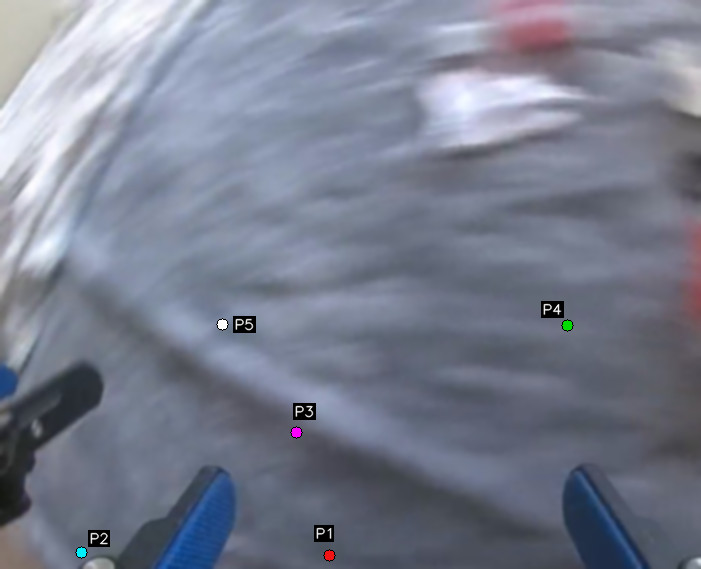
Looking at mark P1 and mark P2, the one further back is mark P2.
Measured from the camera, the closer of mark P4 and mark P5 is mark P4.
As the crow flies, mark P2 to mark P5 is 8.9 inches.
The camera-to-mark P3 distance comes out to 10.6 inches.
